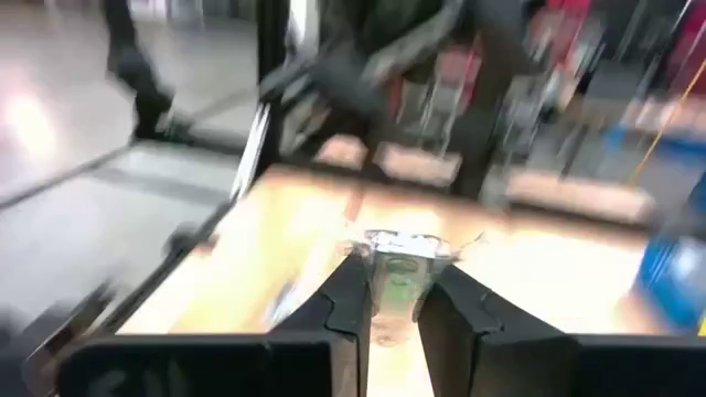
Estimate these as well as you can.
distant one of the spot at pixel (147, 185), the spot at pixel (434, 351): The spot at pixel (147, 185).
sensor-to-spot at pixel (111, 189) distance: 2.0m.
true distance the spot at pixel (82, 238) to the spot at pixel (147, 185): 0.5m.
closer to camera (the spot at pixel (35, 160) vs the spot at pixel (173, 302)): The spot at pixel (173, 302).
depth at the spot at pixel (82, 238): 1.6m.
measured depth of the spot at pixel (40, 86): 3.2m.
